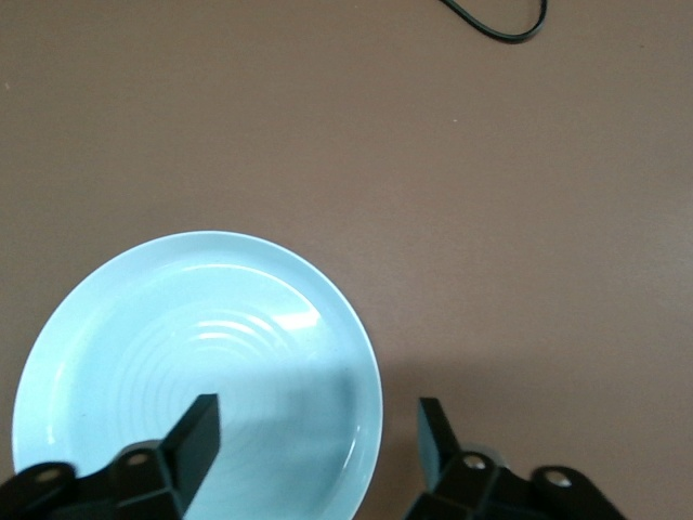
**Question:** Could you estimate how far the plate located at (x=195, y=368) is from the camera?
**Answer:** 23 cm

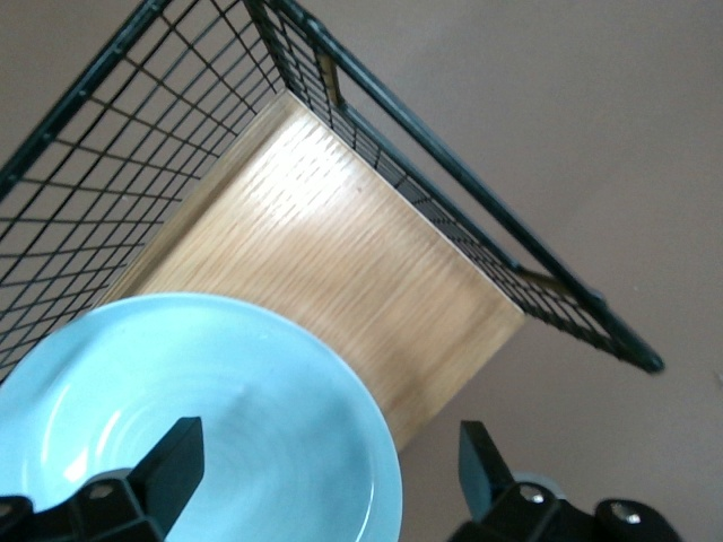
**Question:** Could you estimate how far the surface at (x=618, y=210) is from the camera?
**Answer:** 36 cm

